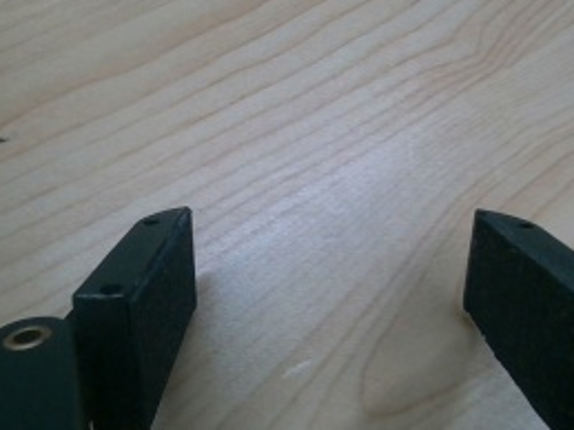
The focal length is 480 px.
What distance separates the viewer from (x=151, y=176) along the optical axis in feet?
0.399

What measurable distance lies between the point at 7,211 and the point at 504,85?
13.9 cm

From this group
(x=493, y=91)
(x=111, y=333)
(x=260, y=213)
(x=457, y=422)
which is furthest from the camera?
(x=493, y=91)

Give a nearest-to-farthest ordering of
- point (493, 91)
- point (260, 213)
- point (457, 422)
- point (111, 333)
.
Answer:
point (111, 333) → point (457, 422) → point (260, 213) → point (493, 91)

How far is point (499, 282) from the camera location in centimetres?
8.2

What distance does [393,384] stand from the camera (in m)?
0.099

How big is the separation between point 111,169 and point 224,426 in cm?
6.8

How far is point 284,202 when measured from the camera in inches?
4.69

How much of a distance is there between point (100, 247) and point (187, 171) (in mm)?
28

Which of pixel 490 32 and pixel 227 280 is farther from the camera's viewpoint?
pixel 490 32

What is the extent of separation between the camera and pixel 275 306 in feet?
0.348

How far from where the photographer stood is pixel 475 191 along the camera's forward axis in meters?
0.123

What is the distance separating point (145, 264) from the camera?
0.071 meters

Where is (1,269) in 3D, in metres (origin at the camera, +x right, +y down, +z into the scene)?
(-0.065, 0.012, 0.108)

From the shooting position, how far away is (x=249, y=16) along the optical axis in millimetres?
152

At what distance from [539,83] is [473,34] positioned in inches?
1.02

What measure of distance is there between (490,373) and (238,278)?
0.189 feet

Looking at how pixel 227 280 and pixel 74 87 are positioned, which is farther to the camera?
pixel 74 87

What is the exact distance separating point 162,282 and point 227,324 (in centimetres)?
3.3

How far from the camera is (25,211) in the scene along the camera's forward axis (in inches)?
4.54

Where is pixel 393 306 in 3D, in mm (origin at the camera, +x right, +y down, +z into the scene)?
(24, 20, 107)

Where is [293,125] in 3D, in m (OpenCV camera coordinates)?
(0.002, -0.024, 0.131)

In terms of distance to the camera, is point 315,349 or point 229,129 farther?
point 229,129
